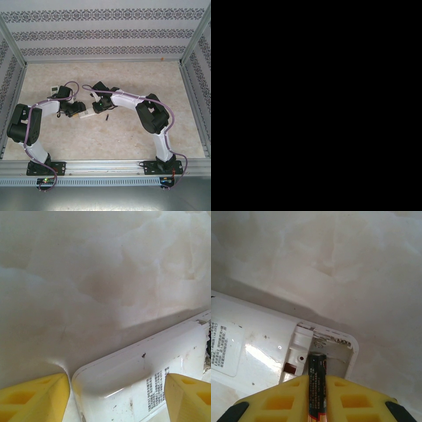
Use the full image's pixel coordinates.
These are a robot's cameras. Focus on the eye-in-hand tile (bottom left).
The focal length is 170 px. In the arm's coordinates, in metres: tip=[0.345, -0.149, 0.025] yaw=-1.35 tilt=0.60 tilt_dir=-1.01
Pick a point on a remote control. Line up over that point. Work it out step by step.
Remote control: at (152, 365)
Going straight down, the gripper lands at: (115, 381)
Gap right in the picture ≈ 0.022 m
Gap up in the picture ≈ 0.005 m
Picture right, in the arm's axes = (cos(yaw), sin(yaw)) = (cos(-1.35), sin(-1.35)) = (0.219, -0.976)
Picture up, in the arm's axes = (-sin(yaw), cos(yaw)) = (0.976, 0.219)
Move = gap right * picture right + gap up * picture up = 0.022 * (0.219, -0.976) + 0.005 * (0.976, 0.219) = (0.010, -0.020) m
New position = tip + move = (0.345, -0.149) + (0.010, -0.020) = (0.355, -0.169) m
Length of the move = sqrt(0.010^2 + (-0.020)^2) = 0.022 m
Lined up to begin with (within 0.02 m)? 0.022 >= 0.02, so no
